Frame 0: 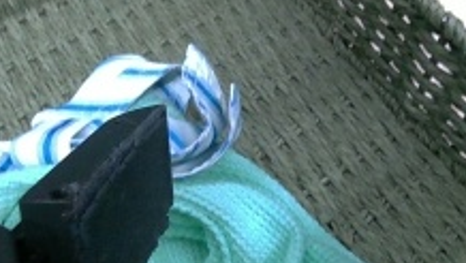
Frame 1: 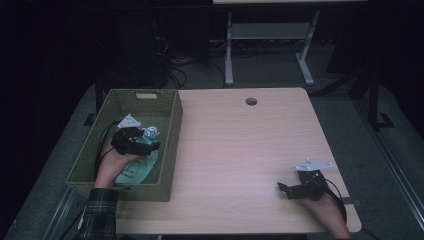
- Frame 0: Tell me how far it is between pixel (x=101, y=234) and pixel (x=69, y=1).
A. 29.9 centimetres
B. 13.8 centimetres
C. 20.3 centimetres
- C
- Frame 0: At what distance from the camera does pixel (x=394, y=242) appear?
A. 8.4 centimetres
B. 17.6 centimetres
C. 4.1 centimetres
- B
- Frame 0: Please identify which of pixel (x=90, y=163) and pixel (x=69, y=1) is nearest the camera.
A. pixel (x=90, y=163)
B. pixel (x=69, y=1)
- A
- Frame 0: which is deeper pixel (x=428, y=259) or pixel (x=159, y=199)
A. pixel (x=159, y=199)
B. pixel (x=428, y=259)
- B
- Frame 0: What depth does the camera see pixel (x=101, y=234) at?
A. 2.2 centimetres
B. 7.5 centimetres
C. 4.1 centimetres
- B
